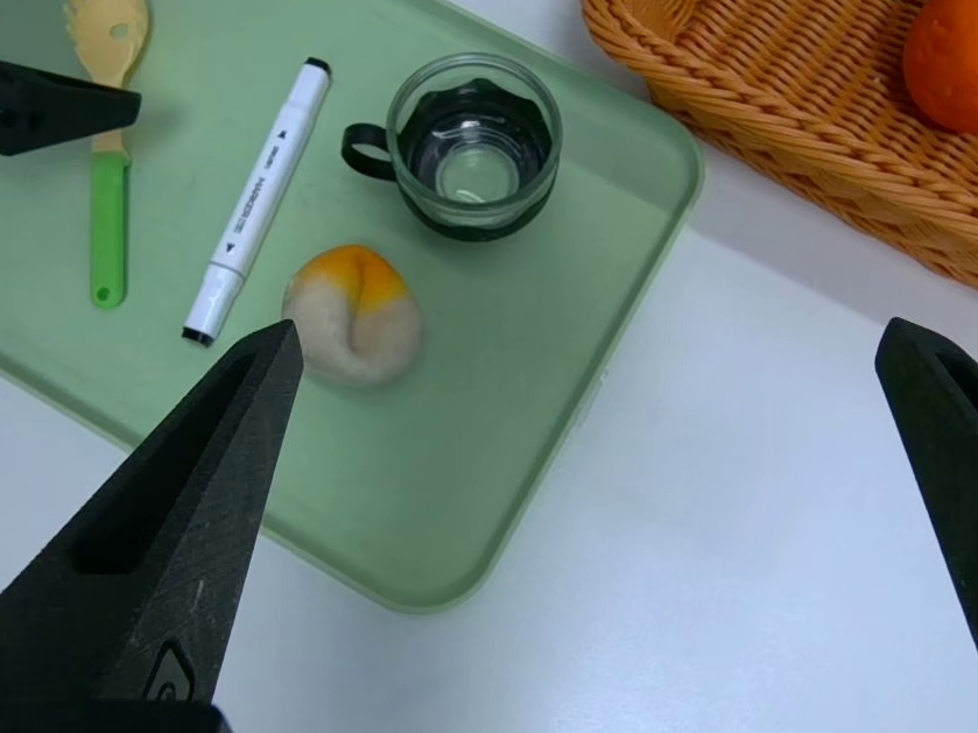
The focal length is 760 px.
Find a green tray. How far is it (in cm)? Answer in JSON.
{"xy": [414, 460], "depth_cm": 34.4}
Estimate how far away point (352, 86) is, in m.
0.386
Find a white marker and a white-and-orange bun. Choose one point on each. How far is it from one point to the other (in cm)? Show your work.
White marker: at (227, 270), depth ≈ 34.7 cm
White-and-orange bun: at (352, 309), depth ≈ 31.8 cm
Offset in the image plane ≈ 6.7 cm
Depth offset = 34.7 − 31.8 = 2.9 cm
Distance = √(offset in the image plane² + depth offset²) = √(6.7² + 2.9²) = 7.3 cm
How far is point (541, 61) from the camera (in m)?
0.384
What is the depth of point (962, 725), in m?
0.327
